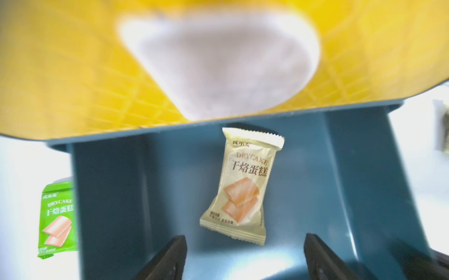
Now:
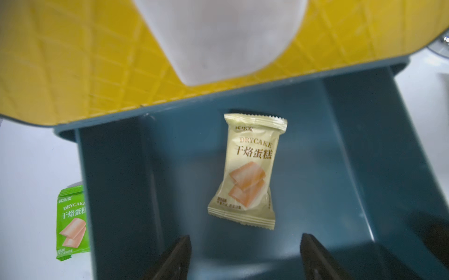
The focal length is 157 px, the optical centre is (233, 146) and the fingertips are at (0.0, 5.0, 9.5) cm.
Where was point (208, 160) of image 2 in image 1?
[203, 169]
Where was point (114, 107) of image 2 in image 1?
[112, 127]
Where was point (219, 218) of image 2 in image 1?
[210, 231]
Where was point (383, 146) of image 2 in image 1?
[371, 173]
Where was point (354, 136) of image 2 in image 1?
[345, 158]
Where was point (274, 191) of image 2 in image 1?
[266, 207]
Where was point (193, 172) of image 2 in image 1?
[186, 179]
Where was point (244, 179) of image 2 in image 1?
[238, 194]
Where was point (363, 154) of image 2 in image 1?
[352, 176]
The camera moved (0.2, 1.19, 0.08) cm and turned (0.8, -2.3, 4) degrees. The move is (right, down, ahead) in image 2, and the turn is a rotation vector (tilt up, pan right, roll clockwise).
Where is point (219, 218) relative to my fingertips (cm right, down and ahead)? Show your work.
Same point in image 1: (210, 231)
Lens distortion: small, but non-square pixels can throw off triangulation
Depth by eye: about 16.7 cm
Right of the camera: about -1.5 cm
Down from the camera: about 7.3 cm
Offset = (right, down, depth) - fingertips = (-1.5, 7.3, 16.7) - (0.0, 5.0, 9.5) = (-1.5, 2.3, 7.2) cm
Between the fingers? no
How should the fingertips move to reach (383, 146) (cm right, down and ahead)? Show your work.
Same point in image 1: (371, 173)
Lens distortion: small, but non-square pixels can throw off triangulation
Depth by eye: about 12.0 cm
Right of the camera = (x - centre x) * depth / focal length = (383 - 233) * 12.0 / 157 = 11.5 cm
Down from the camera = (y - centre y) * depth / focal length = (146 - 146) * 12.0 / 157 = 0.0 cm
Offset = (right, down, depth) - fingertips = (11.5, 0.0, 12.0) - (0.0, 5.0, 9.5) = (11.5, -5.0, 2.5) cm
Between the fingers? no
